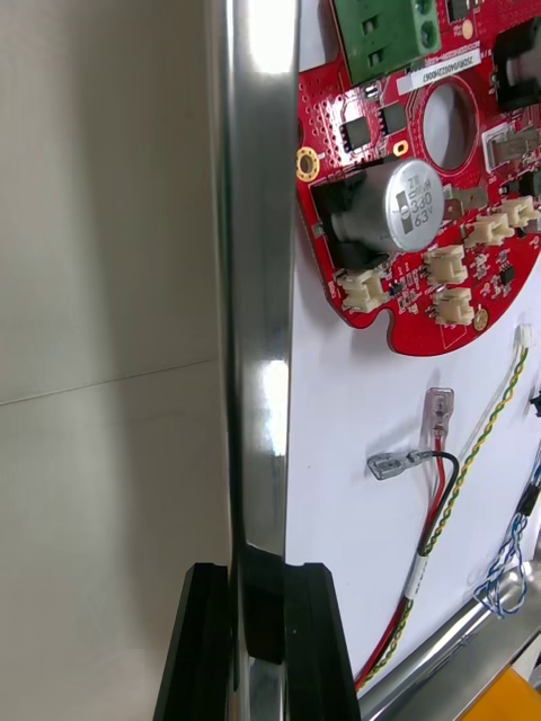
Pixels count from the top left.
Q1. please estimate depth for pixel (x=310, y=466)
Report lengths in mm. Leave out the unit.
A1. 183

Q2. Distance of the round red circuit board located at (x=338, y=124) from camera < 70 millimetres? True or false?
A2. False

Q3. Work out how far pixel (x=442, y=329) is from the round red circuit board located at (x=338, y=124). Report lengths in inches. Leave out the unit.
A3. 3.2

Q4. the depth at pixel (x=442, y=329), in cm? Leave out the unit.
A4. 16.2

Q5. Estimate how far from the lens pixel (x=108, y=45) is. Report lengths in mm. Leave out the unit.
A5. 96

